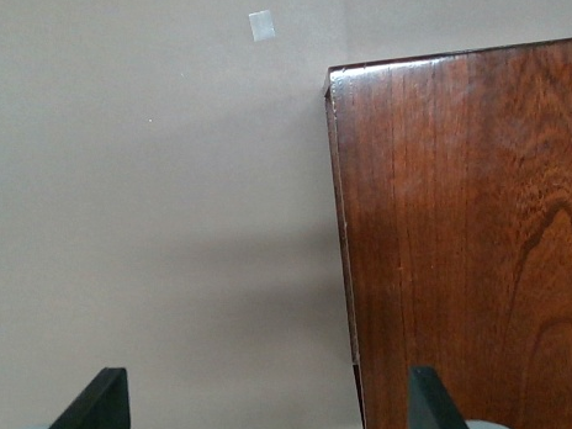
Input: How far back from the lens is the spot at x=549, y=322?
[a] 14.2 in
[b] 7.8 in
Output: a
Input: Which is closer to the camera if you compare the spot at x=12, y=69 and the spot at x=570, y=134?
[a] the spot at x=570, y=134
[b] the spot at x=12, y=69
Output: a
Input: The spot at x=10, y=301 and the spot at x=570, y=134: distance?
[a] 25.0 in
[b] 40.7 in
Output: a
